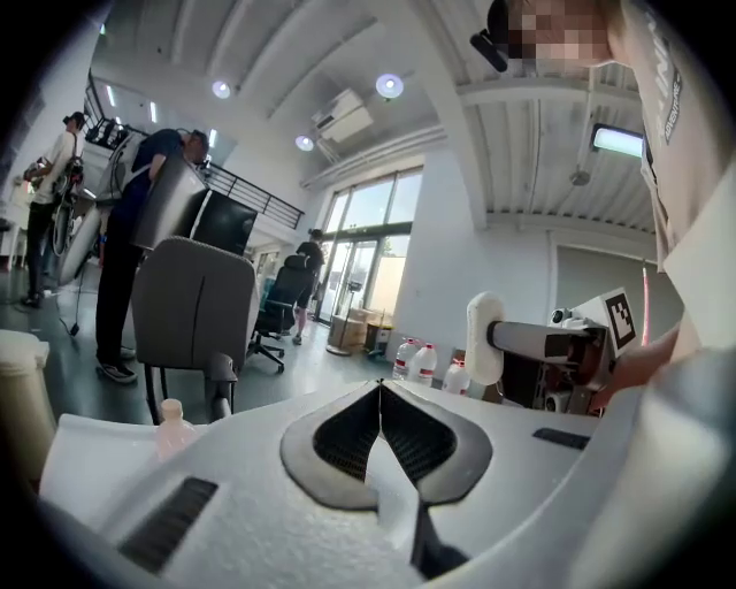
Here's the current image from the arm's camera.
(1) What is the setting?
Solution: It is a bright, high-ceilinged indoor workspace with white walls and tall windows.
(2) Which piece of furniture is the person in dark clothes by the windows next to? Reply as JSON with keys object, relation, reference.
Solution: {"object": "person in dark clothes", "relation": "next to", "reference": "office chair"}
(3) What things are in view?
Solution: People, office chair, monitors, large jugs, cardboard boxes, ceiling lights
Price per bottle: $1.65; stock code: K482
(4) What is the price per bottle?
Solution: $1.65
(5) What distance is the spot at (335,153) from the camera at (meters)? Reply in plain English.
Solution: Along the camera's viewing axis, the spot at (335,153) is 4.46 m out.
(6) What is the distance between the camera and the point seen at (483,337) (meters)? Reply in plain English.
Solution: The z-distance from the camera to the point seen at (483,337) is 0.15 m.
